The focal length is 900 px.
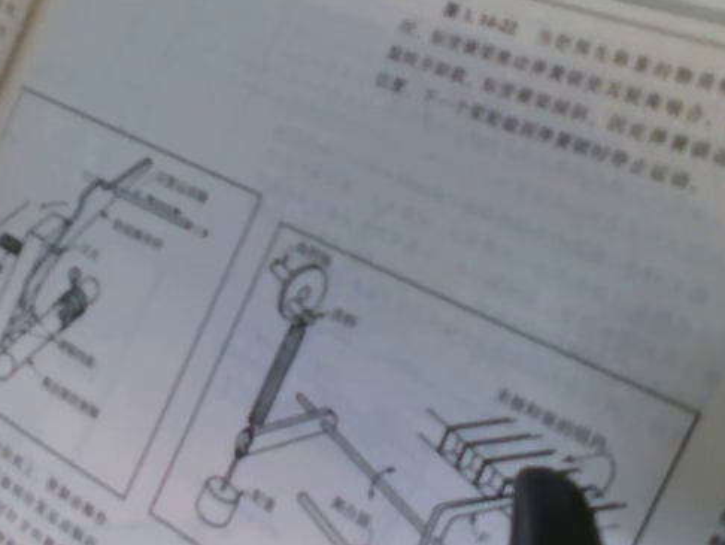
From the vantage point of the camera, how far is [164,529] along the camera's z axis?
0.17 m

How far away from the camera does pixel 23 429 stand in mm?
186

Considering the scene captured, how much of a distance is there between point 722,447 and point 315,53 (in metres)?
0.10

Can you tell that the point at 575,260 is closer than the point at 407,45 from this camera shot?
Yes

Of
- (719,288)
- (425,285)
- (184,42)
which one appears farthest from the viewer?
(184,42)

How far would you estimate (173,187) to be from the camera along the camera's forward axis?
0.18m

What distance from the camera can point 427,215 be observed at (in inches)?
6.24

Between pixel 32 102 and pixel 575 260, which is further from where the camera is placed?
pixel 32 102

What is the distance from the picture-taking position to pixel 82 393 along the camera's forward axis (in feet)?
0.60

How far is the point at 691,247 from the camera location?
0.14 metres

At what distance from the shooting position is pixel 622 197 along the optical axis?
14.4 cm

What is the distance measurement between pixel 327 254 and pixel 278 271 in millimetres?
10

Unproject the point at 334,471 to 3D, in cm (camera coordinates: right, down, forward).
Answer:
(-0.5, 3.5, 15.8)

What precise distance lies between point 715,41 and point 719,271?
0.117 ft

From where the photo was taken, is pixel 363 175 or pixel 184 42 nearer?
pixel 363 175

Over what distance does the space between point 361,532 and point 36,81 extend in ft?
0.40

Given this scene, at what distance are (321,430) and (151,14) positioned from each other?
0.10 m

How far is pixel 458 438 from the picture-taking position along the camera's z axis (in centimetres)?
14.9

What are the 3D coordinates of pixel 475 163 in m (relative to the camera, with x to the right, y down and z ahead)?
(0.019, -0.019, 0.156)

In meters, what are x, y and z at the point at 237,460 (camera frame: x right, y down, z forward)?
(-0.023, 0.035, 0.166)

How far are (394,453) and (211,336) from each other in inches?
1.71

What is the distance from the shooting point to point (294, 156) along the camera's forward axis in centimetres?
17.1

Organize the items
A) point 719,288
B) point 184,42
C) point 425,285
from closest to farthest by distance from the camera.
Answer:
1. point 719,288
2. point 425,285
3. point 184,42
